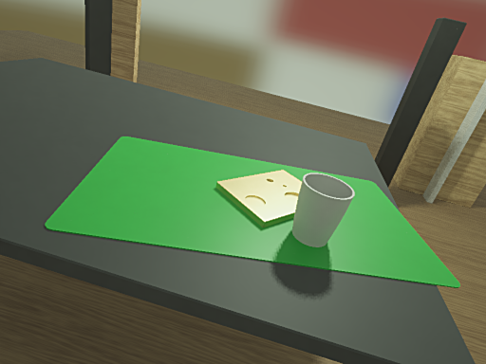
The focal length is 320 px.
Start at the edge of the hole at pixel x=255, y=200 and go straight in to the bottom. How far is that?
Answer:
4 millimetres.
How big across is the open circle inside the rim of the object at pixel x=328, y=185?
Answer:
75 millimetres.
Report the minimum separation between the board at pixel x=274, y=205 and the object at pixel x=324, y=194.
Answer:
17 millimetres.
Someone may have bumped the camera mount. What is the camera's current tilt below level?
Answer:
27 degrees.
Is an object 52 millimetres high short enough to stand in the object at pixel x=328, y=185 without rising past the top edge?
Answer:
Yes.
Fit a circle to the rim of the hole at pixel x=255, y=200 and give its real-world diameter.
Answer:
38 millimetres.
